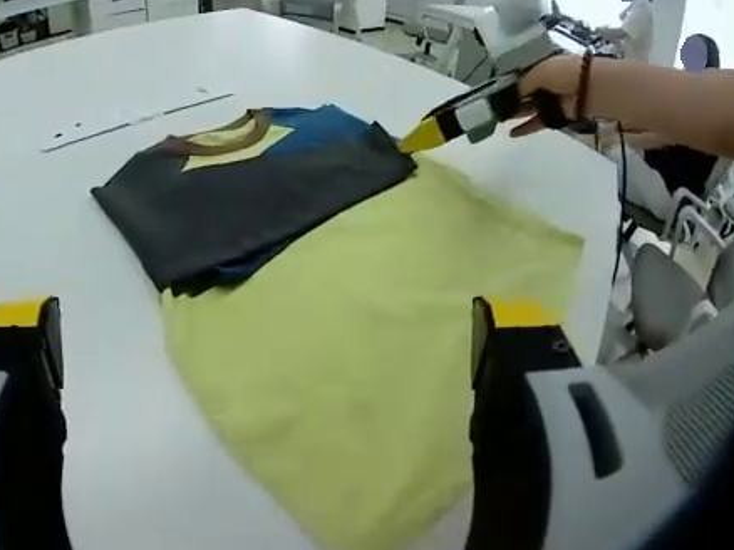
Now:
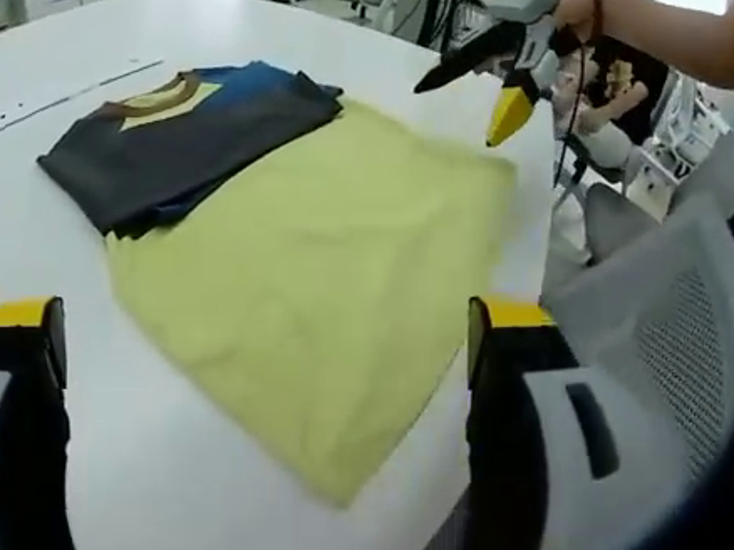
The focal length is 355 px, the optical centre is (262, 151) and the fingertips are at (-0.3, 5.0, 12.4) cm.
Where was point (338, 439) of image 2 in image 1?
[376, 523]
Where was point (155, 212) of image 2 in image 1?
[216, 271]
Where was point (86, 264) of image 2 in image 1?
[138, 319]
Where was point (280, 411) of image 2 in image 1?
[324, 492]
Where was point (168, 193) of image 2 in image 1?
[231, 251]
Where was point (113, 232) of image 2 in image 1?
[169, 289]
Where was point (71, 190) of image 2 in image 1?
[126, 232]
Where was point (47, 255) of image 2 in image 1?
[95, 301]
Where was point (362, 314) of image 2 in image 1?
[422, 396]
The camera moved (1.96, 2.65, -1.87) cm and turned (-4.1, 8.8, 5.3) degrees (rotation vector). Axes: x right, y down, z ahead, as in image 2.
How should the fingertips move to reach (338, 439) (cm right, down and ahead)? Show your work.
In image 1: (376, 523)
Lens distortion: too large to triangulate
Estimated depth ≈ 13.7 cm
Right of the camera ≈ 4.0 cm
Down from the camera ≈ 15.1 cm
From the fingertips = (right, down, depth) - fingertips = (4.0, 15.1, 13.7) - (-0.3, 5.0, 12.4) = (4.3, 10.1, 1.3) cm
Between the fingers? no
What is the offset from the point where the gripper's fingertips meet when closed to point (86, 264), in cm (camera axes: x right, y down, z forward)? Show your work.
In image 1: (138, 319)
Lens distortion: too large to triangulate
Estimated depth ≈ 22.5 cm
Right of the camera ≈ -12.8 cm
Down from the camera ≈ 8.1 cm
From the fingertips = (right, down, depth) - fingertips = (-12.8, 8.1, 22.5) - (-0.3, 5.0, 12.4) = (-12.5, 3.1, 10.1) cm
Between the fingers? no
